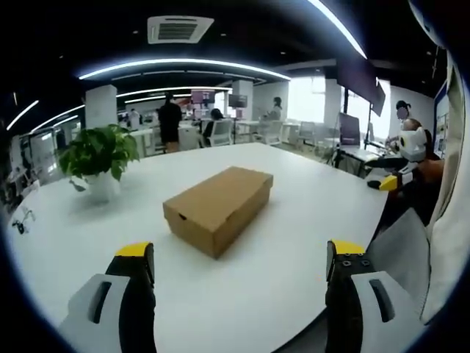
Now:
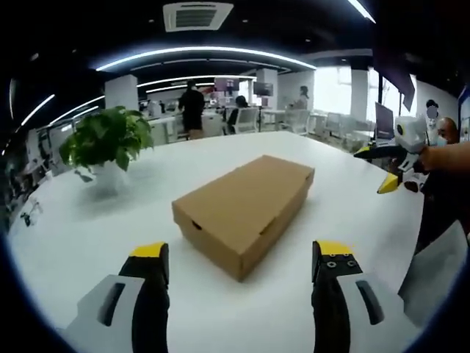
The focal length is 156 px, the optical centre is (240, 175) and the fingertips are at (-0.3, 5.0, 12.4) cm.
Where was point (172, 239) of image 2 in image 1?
[158, 237]
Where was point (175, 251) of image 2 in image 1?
[161, 245]
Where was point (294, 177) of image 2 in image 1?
[254, 182]
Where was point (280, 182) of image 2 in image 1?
[243, 186]
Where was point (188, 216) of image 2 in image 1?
[175, 211]
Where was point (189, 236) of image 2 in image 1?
[175, 229]
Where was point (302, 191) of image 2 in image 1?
[261, 192]
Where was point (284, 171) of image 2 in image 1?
[247, 178]
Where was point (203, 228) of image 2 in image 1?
[187, 218]
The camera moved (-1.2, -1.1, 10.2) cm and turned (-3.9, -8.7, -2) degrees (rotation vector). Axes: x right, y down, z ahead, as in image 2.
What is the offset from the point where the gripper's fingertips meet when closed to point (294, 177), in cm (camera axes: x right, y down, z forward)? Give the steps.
Same point in image 1: (254, 182)
Lens distortion: too large to triangulate
Estimated depth ≈ 32.2 cm
Right of the camera ≈ 11.5 cm
Down from the camera ≈ 0.5 cm
From the fingertips = (right, down, depth) − fingertips = (11.5, 0.5, 32.2) − (-0.3, 5.0, 12.4) = (11.8, -4.5, 19.8) cm
Between the fingers? no
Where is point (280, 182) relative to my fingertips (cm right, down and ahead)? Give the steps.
Same point in image 1: (243, 186)
Lens distortion: too large to triangulate
Estimated depth ≈ 30.5 cm
Right of the camera ≈ 8.0 cm
Down from the camera ≈ 1.3 cm
From the fingertips = (right, down, depth) − fingertips = (8.0, 1.3, 30.5) − (-0.3, 5.0, 12.4) = (8.3, -3.7, 18.1) cm
Between the fingers? no
